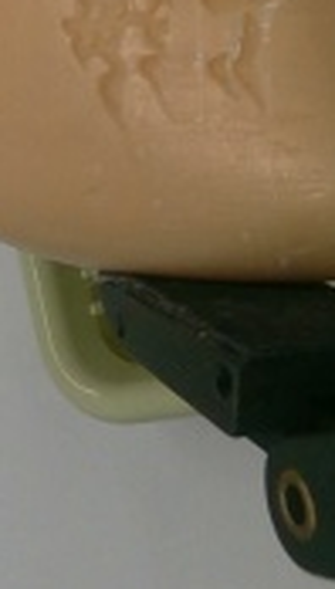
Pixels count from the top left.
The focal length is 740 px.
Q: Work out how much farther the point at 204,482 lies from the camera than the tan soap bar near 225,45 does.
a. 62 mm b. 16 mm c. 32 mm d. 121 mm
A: d.
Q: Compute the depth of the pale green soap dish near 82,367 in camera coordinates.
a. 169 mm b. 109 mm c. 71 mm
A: a.
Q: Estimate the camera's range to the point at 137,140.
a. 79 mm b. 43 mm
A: a.
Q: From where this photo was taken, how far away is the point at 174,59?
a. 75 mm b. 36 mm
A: a.
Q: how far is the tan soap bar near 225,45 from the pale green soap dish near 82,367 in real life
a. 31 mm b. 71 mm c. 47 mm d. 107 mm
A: d.
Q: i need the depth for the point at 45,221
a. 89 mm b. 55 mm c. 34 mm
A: a.
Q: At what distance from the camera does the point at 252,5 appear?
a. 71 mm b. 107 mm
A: a.
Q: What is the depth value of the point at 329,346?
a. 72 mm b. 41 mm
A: a.
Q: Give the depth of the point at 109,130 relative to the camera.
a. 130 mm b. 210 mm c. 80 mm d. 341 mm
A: c.
